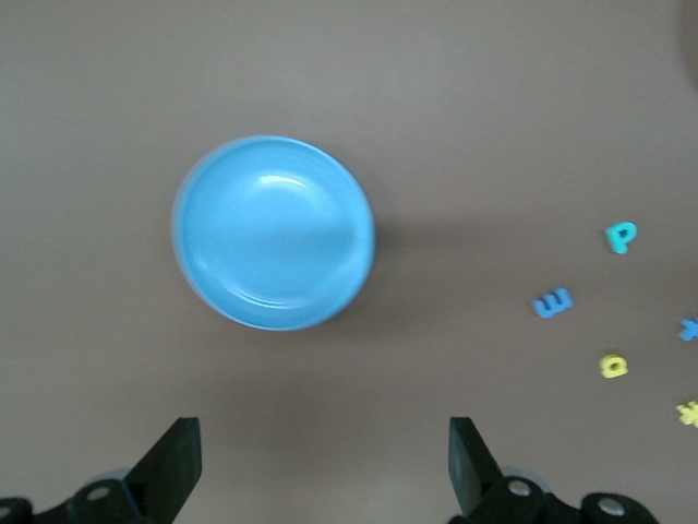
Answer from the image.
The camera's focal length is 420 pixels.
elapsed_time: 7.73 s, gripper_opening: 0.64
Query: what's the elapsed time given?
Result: 7.73 s
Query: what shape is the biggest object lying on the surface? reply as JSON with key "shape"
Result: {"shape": "round"}
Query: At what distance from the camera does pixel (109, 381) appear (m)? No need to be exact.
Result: 0.49 m.
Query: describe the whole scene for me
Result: A shiny blue plate sits on a plain grey-brown surface, with a few small colorful letter-like pieces scattered off to the right. Two dark gripper fingers reach in from the bottom edge, and neither is holding anything.
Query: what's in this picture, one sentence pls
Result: A wrist-camera view of a blue plate and some small colorful letter-shaped pieces on a plain surface, with dark gripper fingers at the bottom.
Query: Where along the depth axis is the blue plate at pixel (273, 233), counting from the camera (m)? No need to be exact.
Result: 0.44 m.
